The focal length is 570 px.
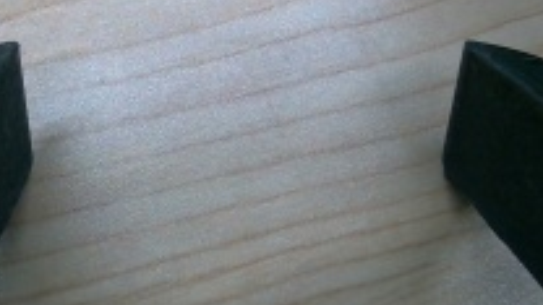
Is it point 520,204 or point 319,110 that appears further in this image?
point 319,110

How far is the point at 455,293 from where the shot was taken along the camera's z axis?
0.100m

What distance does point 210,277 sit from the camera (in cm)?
9.6

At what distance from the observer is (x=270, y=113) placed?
106 millimetres

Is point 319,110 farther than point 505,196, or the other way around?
point 319,110

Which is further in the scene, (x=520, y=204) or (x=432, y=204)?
(x=432, y=204)

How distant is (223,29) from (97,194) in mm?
40

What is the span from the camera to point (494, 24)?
11.8 cm

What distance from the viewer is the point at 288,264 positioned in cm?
9.8

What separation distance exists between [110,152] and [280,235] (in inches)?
1.31

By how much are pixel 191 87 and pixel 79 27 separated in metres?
0.026

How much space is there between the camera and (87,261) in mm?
94

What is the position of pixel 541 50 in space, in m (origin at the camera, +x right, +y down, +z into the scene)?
(0.053, -0.020, 0.117)

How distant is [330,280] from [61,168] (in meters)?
0.050

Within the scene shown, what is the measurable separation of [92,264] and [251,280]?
0.087ft

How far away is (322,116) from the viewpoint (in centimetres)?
10.7

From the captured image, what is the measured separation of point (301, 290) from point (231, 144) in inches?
1.09

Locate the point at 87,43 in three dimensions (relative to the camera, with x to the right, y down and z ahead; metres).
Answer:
(-0.036, -0.021, 0.106)

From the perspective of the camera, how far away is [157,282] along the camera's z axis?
0.309ft

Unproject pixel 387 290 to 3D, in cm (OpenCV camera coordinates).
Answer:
(1.9, 2.2, 9.9)

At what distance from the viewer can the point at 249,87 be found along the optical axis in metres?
0.107
